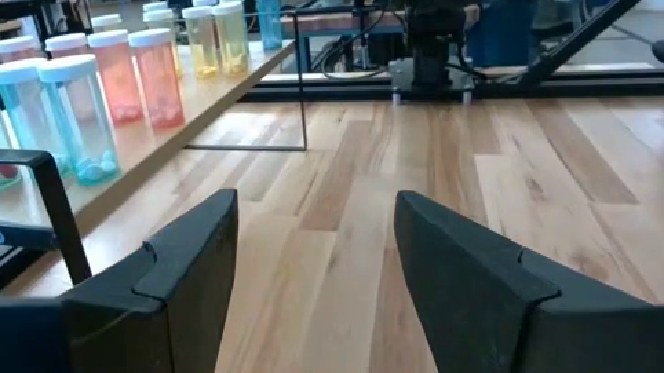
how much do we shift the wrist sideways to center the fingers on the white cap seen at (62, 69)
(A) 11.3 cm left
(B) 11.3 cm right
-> (A) 11.3 cm left
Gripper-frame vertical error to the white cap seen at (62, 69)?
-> 1.3 cm up.
